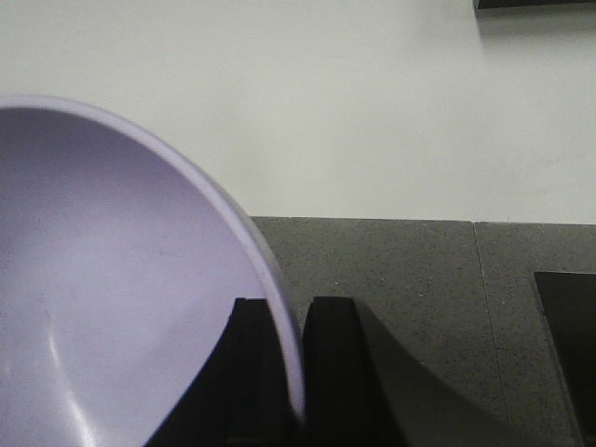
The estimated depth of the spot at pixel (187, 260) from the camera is 5.9 in.
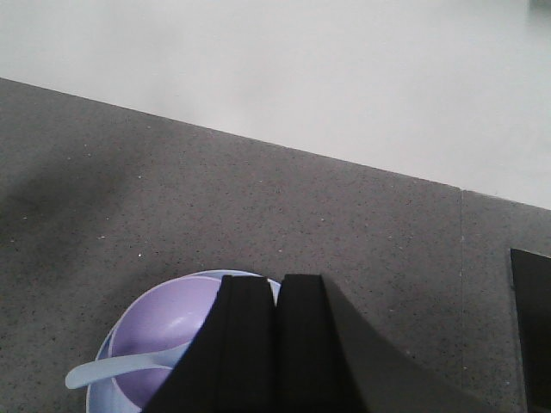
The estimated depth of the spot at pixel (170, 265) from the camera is 19.8 in.
